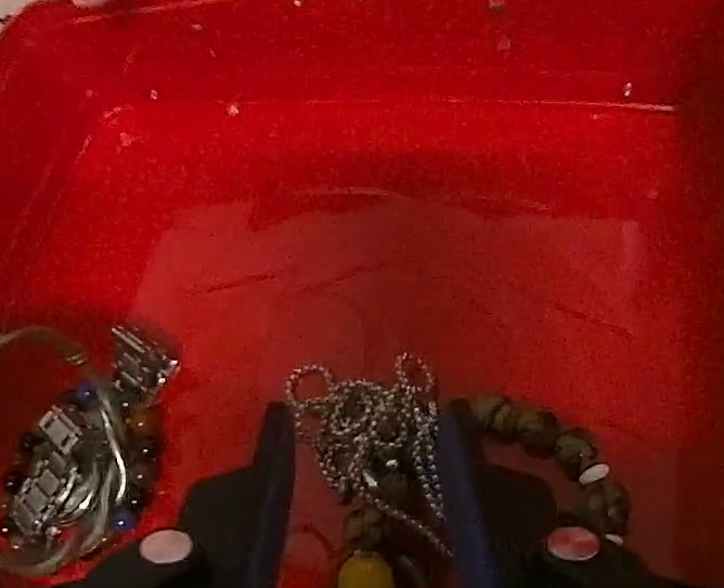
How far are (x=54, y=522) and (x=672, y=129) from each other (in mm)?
228

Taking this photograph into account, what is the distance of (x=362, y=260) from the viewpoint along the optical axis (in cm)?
20.3

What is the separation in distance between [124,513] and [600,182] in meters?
0.175

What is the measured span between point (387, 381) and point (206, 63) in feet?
0.432

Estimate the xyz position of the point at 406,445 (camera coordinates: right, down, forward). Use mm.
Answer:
(11, 38, 163)

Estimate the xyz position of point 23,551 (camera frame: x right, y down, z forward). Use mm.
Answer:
(-108, 84, 183)

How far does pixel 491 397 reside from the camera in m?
0.167

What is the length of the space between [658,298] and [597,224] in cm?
2.9

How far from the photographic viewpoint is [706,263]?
16.6 centimetres

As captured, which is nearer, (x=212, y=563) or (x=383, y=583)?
(x=212, y=563)

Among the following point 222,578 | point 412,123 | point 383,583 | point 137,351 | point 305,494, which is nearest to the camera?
point 222,578

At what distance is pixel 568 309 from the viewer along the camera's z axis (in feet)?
0.586

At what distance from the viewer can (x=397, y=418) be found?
166 millimetres

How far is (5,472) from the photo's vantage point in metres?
0.198

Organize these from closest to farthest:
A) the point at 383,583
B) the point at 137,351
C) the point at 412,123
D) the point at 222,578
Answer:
the point at 222,578 → the point at 383,583 → the point at 137,351 → the point at 412,123

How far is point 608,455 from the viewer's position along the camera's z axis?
158mm

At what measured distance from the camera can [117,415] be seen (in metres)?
0.190

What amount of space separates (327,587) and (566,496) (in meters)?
0.063

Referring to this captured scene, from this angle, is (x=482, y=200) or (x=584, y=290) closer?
(x=584, y=290)

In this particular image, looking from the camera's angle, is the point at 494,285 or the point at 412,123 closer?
the point at 494,285

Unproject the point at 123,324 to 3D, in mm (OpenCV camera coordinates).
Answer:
(-81, 11, 216)

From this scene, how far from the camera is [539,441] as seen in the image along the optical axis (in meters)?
0.157

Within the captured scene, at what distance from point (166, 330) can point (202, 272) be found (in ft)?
0.076
